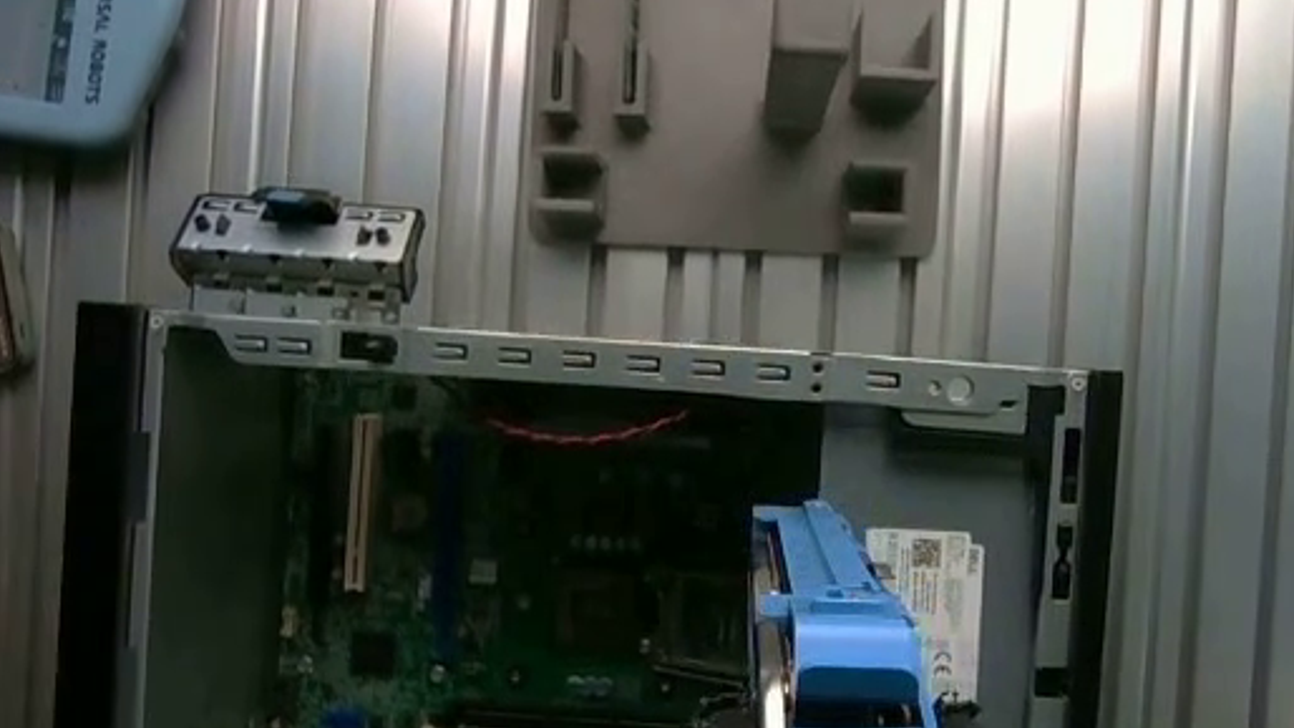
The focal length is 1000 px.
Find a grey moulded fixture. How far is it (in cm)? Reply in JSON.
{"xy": [738, 46], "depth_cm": 50.4}
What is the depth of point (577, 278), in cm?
51.1
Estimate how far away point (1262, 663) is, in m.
0.51
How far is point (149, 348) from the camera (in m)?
0.34
